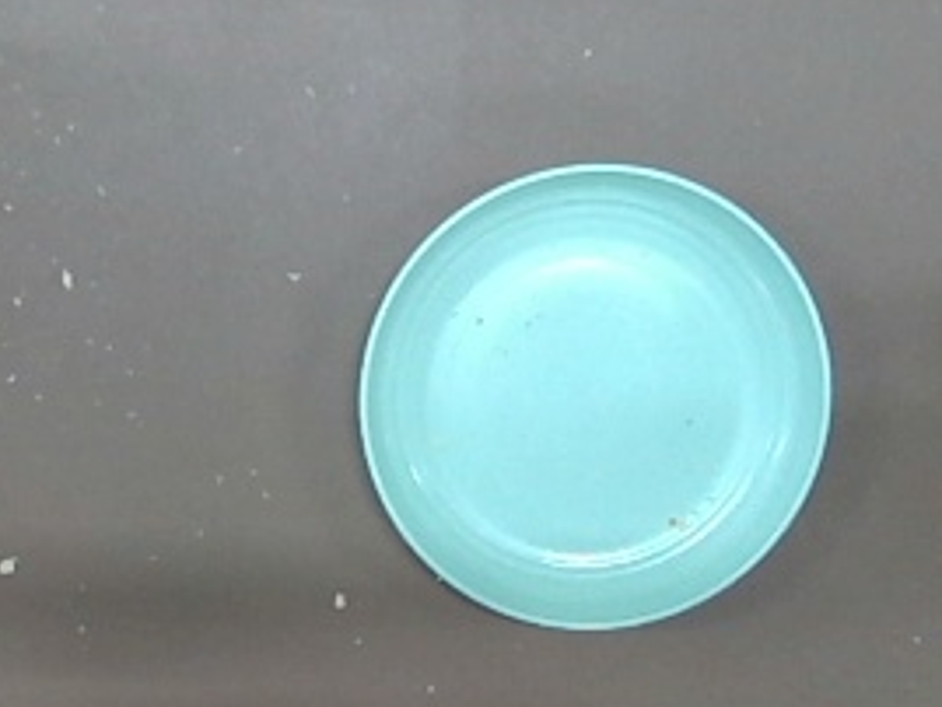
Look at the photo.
**Give me the depth of the blue plate located at (597, 351).
A) 164.1 cm
B) 274.6 cm
C) 58.6 cm
D) 98.1 cm**
C

**Edge to edge, how wide is the blue plate located at (597, 351)?
A) 12.6 cm
B) 8.0 cm
C) 5.1 cm
D) 19.7 cm**
D

